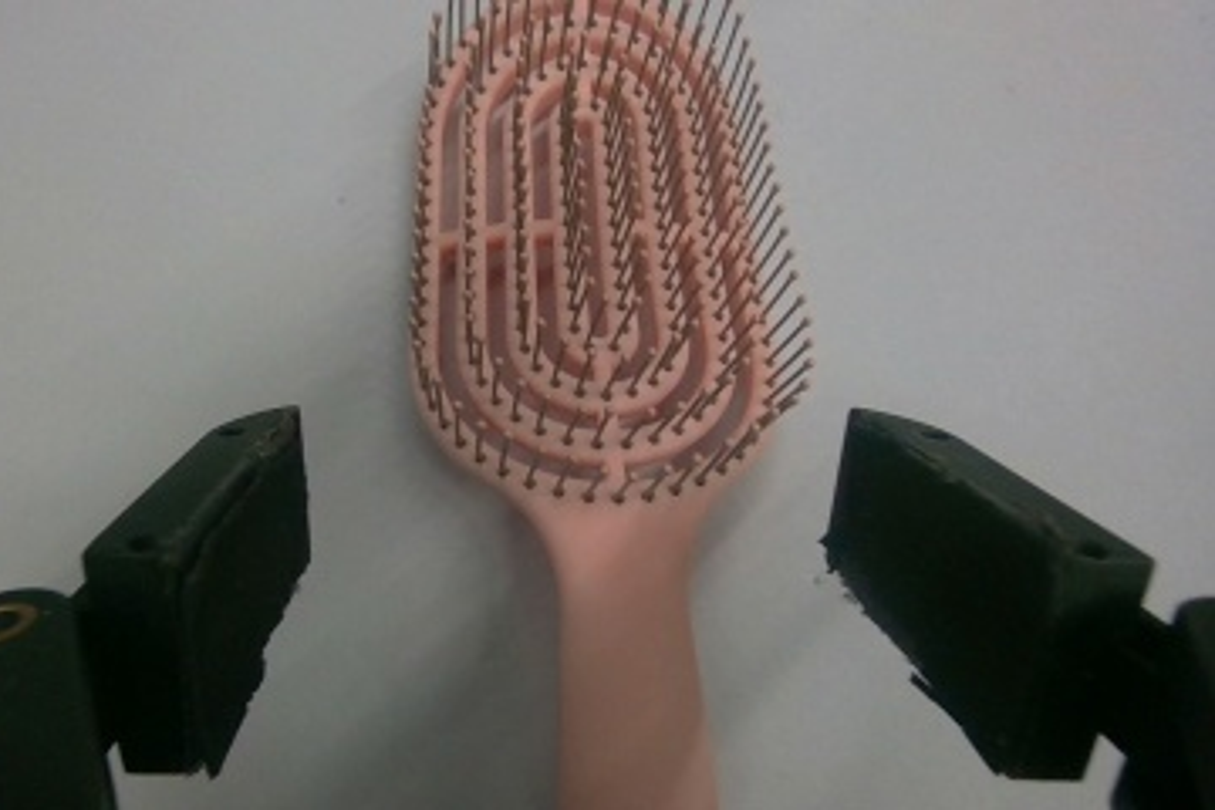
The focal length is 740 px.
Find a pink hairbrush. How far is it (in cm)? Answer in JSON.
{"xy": [612, 362], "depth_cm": 13.5}
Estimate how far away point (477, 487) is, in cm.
14.3
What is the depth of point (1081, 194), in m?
0.17
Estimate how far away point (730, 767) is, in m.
0.13
